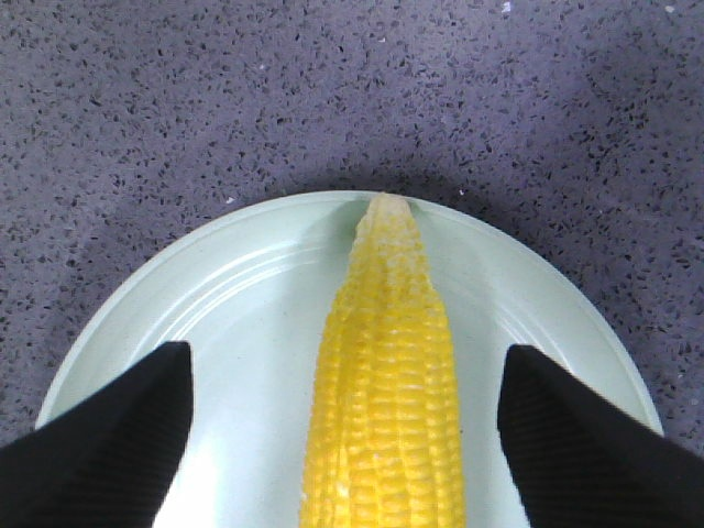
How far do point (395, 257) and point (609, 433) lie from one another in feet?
0.265

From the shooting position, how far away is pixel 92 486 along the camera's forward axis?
7.4 centimetres

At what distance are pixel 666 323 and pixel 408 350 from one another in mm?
110

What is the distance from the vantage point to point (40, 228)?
202 millimetres

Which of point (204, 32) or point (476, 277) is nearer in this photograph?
point (476, 277)

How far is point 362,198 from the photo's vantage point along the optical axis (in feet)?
0.593

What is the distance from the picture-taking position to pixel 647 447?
8.0 centimetres

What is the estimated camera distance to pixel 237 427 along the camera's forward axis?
0.191m

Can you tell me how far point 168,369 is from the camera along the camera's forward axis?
0.334 ft

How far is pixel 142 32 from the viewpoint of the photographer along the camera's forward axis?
0.679 ft

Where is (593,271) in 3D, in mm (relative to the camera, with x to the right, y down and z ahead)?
(88, 8, 200)

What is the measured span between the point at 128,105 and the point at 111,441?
0.157m

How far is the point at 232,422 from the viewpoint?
0.626 ft

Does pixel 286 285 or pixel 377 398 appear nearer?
pixel 377 398

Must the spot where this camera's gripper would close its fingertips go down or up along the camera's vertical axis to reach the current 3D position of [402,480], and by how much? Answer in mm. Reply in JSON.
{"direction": "down", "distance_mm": 27}

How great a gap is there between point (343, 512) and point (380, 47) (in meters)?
0.158

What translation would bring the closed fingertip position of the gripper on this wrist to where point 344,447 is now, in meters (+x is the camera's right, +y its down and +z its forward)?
(-0.002, 0.021, 0.019)

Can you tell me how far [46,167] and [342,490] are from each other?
0.519 ft

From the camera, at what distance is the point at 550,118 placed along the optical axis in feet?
0.672

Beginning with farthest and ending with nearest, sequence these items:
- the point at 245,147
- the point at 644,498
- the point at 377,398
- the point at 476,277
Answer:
the point at 245,147, the point at 476,277, the point at 377,398, the point at 644,498

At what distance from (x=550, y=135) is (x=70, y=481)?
0.617 ft

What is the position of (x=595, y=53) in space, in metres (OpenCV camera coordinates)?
(0.092, -0.073, 0.207)

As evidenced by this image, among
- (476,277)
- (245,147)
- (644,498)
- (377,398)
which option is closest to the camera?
(644,498)

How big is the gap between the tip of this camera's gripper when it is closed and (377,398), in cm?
2.4

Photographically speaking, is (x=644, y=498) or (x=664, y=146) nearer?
(x=644, y=498)

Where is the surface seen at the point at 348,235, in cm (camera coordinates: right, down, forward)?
(-0.1, -0.4, 18.7)

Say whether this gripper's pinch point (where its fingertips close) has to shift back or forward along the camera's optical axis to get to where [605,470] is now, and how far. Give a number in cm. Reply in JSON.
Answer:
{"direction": "back", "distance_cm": 4.2}
